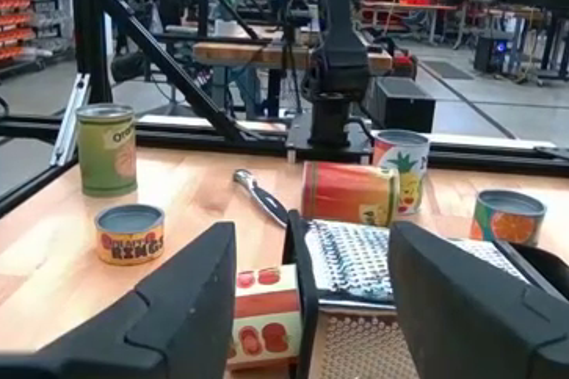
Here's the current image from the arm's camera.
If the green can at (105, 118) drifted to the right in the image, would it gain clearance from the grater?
no
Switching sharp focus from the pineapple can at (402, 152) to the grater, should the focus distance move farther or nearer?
nearer
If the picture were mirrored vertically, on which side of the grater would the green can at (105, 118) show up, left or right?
left
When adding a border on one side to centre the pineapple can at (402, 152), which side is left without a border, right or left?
left
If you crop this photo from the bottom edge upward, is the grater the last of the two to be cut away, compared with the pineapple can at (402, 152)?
no
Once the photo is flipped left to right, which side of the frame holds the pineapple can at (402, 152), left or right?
left
